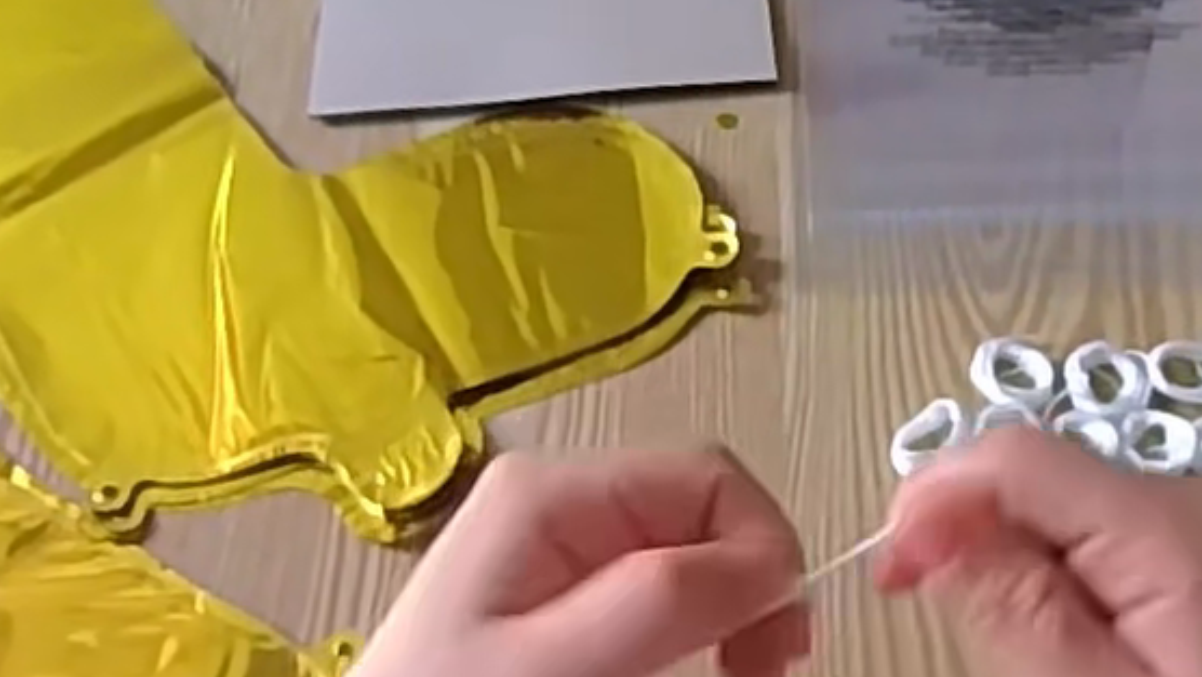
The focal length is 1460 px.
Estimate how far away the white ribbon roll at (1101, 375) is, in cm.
48.7
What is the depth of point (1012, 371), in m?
0.49
